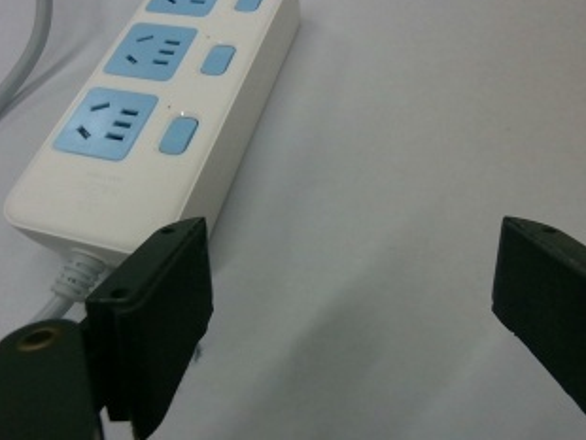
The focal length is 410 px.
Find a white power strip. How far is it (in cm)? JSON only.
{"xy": [131, 170], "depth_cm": 15.3}
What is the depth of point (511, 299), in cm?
8.8
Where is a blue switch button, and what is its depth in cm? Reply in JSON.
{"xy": [174, 142], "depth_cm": 15.7}
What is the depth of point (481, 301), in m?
0.147
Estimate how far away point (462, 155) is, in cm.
17.7
